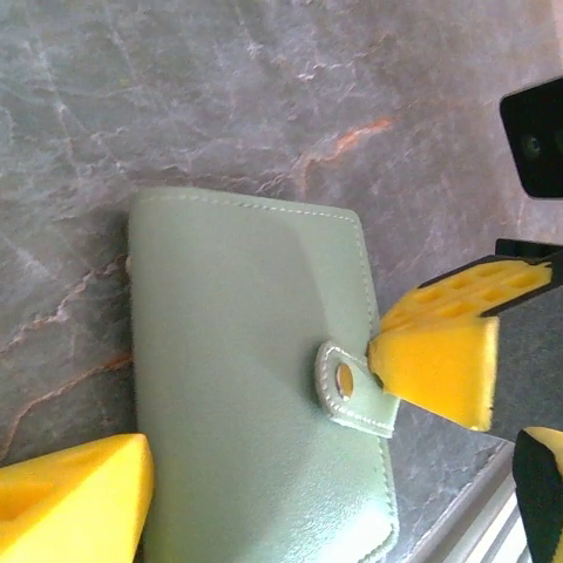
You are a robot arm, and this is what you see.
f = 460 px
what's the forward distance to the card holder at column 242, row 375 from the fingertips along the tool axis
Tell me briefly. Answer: Approx. 1.8 cm.
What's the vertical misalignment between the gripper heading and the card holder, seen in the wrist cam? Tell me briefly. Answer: 0.6 cm up relative to the gripper axis.
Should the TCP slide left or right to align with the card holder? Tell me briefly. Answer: I'd say left.
